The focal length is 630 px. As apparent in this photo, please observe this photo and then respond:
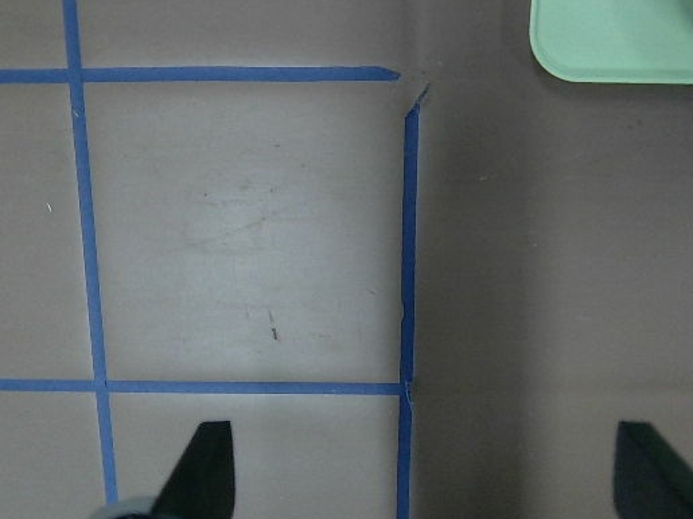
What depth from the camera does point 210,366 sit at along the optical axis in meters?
0.50

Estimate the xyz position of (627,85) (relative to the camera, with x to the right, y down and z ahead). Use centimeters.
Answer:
(19.8, -12.2, 43.1)

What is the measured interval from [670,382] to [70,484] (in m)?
0.49

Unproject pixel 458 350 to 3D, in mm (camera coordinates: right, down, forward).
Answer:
(86, 70, 485)

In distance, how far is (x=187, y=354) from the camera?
0.50 m

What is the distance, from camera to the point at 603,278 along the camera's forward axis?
466 millimetres

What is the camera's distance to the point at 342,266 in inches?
18.63

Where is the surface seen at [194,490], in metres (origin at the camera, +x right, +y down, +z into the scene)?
(-0.026, 0.039, 0.110)

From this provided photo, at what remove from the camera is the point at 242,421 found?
50.9 centimetres

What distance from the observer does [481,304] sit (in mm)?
475

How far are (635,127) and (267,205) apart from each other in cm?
27.1

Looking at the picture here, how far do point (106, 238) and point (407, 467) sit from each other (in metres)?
0.29

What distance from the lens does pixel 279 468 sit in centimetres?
51.7

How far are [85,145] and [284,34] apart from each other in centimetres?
16.6

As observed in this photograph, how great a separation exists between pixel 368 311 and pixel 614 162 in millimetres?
211

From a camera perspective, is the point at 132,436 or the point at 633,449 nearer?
the point at 633,449

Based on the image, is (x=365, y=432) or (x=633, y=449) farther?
(x=365, y=432)

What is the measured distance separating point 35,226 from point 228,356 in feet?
0.57

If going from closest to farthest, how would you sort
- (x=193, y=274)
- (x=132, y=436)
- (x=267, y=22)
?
(x=267, y=22) < (x=193, y=274) < (x=132, y=436)

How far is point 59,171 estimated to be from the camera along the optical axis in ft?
1.53

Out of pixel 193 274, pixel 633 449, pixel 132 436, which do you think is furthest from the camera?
pixel 132 436

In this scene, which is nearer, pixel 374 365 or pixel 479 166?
pixel 479 166

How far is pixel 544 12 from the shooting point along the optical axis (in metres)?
0.42
